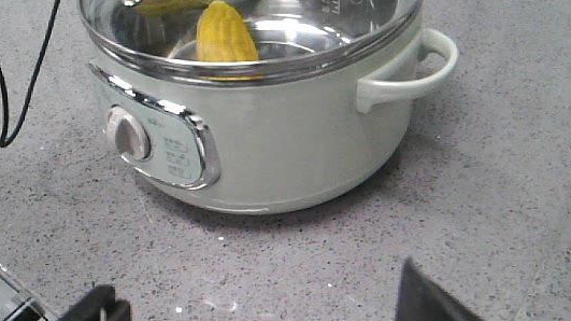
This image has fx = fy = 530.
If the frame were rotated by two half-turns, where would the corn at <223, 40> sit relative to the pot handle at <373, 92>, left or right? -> left
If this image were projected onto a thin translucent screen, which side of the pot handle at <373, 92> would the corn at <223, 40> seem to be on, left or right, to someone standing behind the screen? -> right
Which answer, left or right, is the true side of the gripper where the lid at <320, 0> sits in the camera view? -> right
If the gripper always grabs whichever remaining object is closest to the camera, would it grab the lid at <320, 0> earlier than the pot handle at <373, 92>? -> no
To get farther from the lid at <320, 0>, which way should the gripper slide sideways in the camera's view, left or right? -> left
